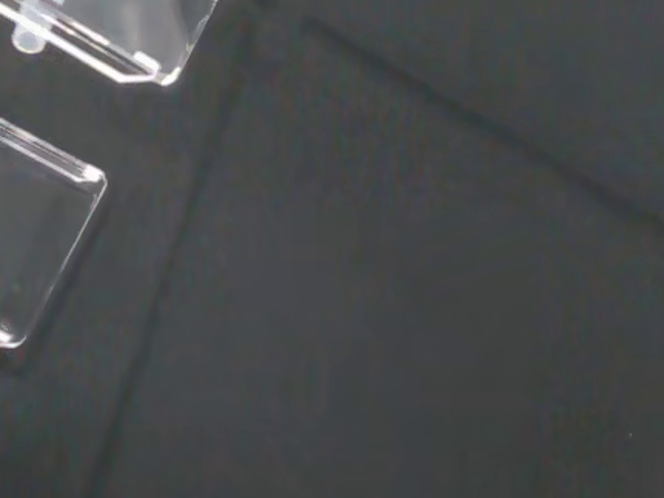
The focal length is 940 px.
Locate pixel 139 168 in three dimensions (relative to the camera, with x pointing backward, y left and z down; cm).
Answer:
(-45.3, 9.2, -3.8)

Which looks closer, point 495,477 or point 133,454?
point 133,454

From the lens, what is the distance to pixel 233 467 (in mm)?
414

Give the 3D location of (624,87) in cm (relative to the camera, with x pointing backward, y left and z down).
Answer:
(-68.6, -21.1, -11.7)

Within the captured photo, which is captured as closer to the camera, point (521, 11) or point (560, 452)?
point (560, 452)

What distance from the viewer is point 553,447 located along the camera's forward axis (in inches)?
20.20

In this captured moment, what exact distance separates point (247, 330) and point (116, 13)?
8.80 inches

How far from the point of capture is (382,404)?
1.536ft

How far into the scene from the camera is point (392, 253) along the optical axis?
1.679 ft

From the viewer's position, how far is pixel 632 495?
528 mm

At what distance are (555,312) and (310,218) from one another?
6.55 inches

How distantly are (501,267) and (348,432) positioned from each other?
0.155 metres

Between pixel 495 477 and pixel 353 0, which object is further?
pixel 353 0

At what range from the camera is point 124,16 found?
24.7 centimetres

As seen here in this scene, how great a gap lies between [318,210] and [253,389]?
110mm

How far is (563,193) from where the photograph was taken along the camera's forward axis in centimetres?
60.5

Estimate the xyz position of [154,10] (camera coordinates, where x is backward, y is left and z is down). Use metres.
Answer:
(-0.253, 0.047, -0.063)

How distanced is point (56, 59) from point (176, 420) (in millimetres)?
182

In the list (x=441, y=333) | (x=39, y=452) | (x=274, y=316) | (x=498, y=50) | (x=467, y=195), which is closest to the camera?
(x=39, y=452)

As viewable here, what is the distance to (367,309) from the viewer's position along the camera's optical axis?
48.8 cm

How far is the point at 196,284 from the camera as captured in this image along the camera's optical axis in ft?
1.453

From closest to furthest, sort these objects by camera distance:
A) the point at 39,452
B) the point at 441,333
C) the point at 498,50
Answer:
1. the point at 39,452
2. the point at 441,333
3. the point at 498,50

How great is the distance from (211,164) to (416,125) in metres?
0.144
